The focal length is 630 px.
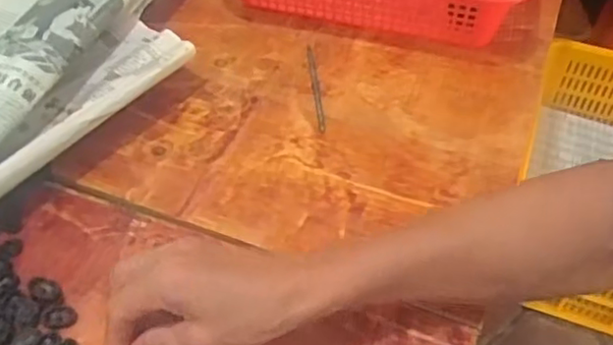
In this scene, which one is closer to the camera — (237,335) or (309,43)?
(237,335)

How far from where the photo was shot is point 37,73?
0.519 m

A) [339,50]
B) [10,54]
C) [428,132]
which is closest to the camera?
[10,54]

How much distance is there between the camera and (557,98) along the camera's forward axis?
1.190 meters

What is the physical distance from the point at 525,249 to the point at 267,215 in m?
0.211

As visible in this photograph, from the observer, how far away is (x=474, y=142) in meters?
0.570

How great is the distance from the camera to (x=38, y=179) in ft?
1.777

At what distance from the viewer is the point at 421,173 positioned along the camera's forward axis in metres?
0.552

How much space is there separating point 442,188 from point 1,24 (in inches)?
16.42

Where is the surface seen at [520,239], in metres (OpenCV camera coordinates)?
(0.142, 0.044, 0.411)

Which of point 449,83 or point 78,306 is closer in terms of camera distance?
point 78,306

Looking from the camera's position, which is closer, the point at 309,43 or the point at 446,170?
the point at 446,170

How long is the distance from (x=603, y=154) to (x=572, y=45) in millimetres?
219

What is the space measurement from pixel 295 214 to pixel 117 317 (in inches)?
6.64

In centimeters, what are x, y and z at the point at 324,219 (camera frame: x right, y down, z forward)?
(1.6, 3.8, 52.4)

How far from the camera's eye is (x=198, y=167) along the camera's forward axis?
0.558m

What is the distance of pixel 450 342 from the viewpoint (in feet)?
1.501

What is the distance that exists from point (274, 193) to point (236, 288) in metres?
0.151

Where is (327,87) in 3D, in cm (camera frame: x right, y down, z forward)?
(2.2, -8.4, 61.5)

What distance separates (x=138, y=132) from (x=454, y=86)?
304 millimetres

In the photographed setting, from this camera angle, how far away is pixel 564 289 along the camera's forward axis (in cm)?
42.3

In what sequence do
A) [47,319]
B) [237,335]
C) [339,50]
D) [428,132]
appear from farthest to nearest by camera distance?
[339,50]
[428,132]
[47,319]
[237,335]

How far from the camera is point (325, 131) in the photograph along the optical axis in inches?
22.79
